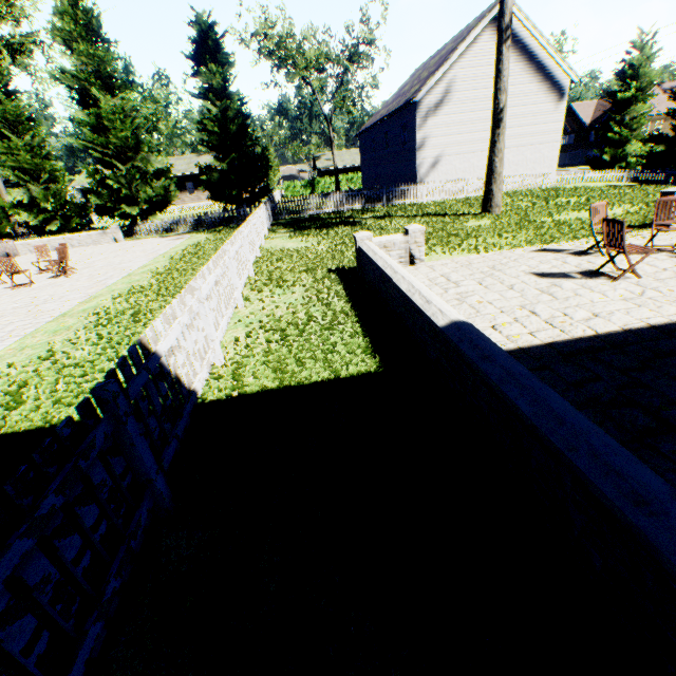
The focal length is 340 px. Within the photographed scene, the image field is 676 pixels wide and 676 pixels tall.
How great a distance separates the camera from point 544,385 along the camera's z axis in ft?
8.81

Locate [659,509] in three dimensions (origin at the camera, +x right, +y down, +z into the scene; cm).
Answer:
(158, 84, 166)

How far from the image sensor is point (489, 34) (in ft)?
66.4

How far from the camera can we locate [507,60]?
12773 millimetres

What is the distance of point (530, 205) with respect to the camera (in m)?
16.3

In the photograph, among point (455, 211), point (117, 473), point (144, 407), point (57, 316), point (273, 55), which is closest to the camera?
point (117, 473)

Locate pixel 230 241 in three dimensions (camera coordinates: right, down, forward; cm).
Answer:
(-252, -227, 795)

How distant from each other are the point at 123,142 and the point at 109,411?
25.7 meters

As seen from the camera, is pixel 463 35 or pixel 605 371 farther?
pixel 463 35

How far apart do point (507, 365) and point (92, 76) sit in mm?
27720

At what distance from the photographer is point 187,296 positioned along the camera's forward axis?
451cm

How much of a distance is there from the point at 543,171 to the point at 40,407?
29807mm

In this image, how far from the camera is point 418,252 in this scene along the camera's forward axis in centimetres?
888

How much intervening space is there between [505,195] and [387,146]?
13.5 metres

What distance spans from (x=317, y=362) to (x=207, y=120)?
77.1 feet

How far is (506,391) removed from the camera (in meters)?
2.69

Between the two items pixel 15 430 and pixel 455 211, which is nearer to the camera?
pixel 15 430

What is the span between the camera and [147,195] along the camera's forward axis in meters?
22.6

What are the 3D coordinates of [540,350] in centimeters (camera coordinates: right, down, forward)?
(276, 17, 461)

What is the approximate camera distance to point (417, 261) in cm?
897

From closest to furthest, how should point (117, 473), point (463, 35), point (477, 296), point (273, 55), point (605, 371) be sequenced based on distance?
1. point (117, 473)
2. point (605, 371)
3. point (477, 296)
4. point (463, 35)
5. point (273, 55)

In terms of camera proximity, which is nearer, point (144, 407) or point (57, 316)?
point (144, 407)

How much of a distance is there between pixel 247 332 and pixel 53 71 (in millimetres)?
24239
